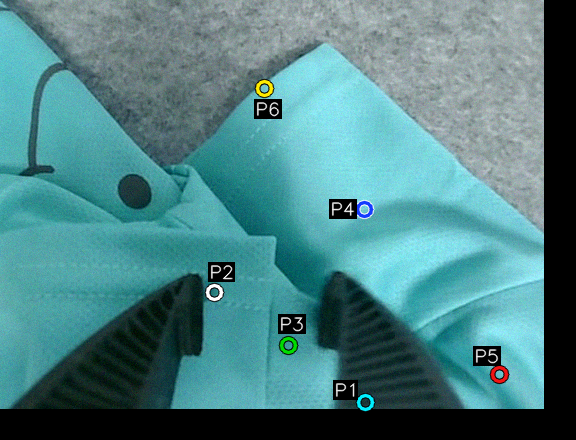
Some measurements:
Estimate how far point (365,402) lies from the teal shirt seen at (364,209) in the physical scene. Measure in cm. 7.4
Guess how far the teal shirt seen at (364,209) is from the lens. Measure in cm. 15.0
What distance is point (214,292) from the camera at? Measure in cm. 12.6
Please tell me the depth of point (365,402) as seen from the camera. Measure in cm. 8.5
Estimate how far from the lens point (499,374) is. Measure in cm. 13.3
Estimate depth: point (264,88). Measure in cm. 15.6
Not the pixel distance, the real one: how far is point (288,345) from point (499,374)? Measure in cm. 5.7
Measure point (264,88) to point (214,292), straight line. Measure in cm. 6.7
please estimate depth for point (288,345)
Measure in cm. 12.7
